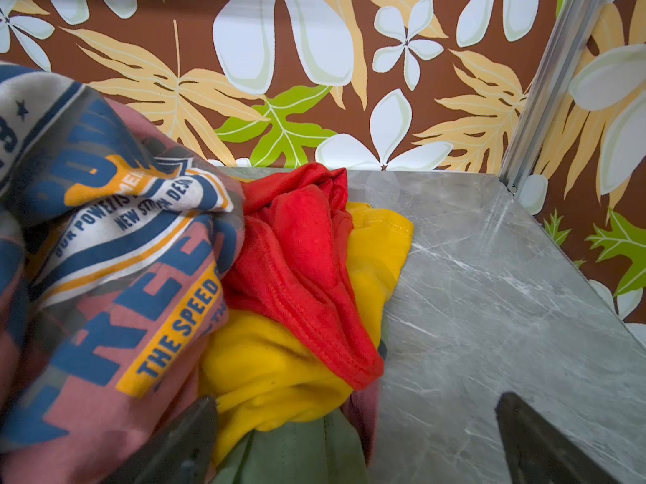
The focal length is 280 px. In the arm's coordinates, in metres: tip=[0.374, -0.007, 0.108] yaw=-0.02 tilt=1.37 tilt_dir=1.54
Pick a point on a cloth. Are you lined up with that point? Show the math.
Cloth: pixel (98, 223)
Where the gripper would land if it went straight down: (346, 481)
Offset right in the image ~ -0.106 m
Offset up in the image ~ 0.056 m
Image right, in the arm's axes = (cos(yaw), sin(yaw)) = (cos(-0.02), sin(-0.02)) = (1.000, -0.020)
Image up, in the arm's axes = (-sin(yaw), cos(yaw)) = (0.020, 1.000)
Move = offset right * image right + offset up * image up = -0.106 * (1.000, -0.020) + 0.056 * (0.020, 1.000) = (-0.105, 0.058) m
Goal = tip + move = (0.374, -0.007) + (-0.105, 0.058) = (0.269, 0.051) m
Length of the move = sqrt((-0.105)**2 + 0.058**2) = 0.120 m
Lined up (within 0.02 m)? 0.120 >= 0.02, so no
